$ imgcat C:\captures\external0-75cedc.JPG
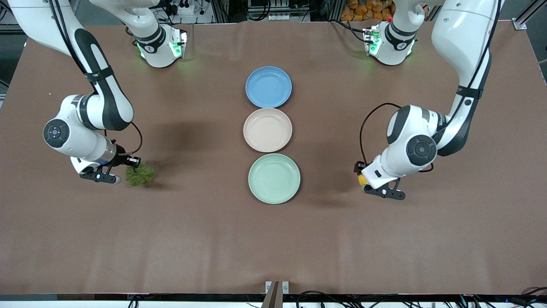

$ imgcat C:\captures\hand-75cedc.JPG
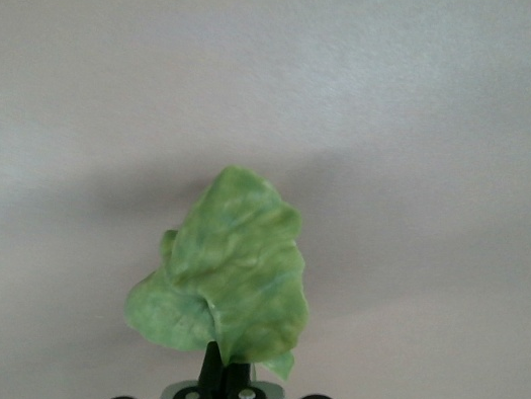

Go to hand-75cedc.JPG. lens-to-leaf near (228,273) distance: 0.142 meters
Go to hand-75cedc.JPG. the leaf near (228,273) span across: 0.057 meters
